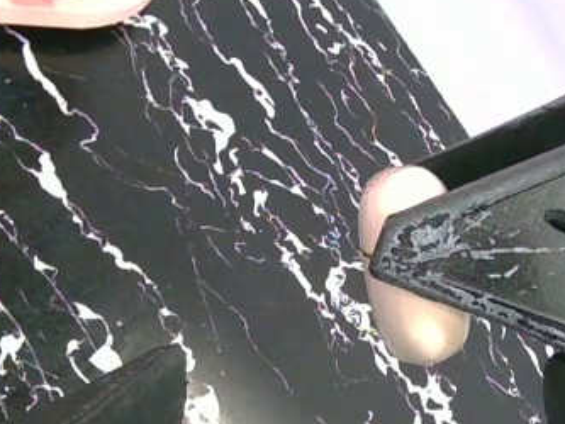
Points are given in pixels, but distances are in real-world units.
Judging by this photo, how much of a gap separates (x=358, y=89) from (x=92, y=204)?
27.1 centimetres

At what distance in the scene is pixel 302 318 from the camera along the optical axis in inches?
17.48

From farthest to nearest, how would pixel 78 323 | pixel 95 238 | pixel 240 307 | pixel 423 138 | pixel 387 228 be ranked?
pixel 423 138 > pixel 240 307 > pixel 95 238 > pixel 78 323 > pixel 387 228

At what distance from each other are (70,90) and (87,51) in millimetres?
34

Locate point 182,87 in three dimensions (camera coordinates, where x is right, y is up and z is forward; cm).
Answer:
(-6.7, 8.4, 47.6)

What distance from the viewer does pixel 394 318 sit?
5.60 inches

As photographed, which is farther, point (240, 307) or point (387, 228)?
point (240, 307)

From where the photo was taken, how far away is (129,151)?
430 mm

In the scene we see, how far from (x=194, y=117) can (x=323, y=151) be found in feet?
0.349

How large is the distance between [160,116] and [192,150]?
0.029m

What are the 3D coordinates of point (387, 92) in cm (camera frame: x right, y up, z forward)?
(9.5, 10.7, 60.0)

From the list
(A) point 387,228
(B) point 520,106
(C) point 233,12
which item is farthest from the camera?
(B) point 520,106

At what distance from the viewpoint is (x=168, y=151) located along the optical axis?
446 millimetres

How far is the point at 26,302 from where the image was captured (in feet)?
1.169

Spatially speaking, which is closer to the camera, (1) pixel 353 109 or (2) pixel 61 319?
(2) pixel 61 319

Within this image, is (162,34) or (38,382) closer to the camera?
(38,382)

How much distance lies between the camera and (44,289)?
364 mm

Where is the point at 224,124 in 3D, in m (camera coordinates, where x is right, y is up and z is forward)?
(-0.039, 0.060, 0.481)

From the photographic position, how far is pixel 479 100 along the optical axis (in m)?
0.676

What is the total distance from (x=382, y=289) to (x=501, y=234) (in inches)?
1.16

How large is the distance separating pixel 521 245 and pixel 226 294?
30.9cm

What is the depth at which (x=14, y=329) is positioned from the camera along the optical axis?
34.7 cm

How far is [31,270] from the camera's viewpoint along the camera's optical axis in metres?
0.366
